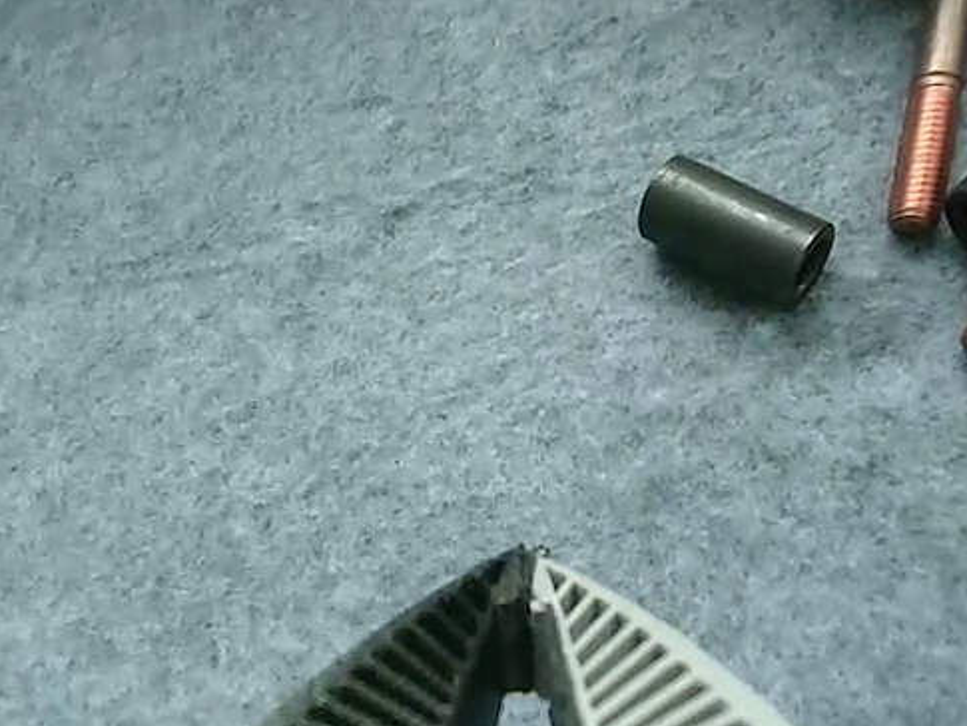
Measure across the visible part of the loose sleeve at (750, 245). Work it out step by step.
Actual span ~ 3.8 cm
Endpoints: (643, 195), (818, 277)
Apparent span = sqrt((818 - 643)**2 + (277 - 195)**2) = 193 px
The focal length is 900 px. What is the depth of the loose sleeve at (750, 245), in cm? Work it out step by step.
Distance = focal length * actual span / apparent span = 900 * 3.8 / 193 = 17.7 cm
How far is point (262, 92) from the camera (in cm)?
22.7
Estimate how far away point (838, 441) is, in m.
0.168
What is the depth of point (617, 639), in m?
0.108
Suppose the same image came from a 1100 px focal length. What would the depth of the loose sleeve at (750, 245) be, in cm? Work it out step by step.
Distance = focal length * actual span / apparent span = 1100 * 3.8 / 193 = 21.7 cm
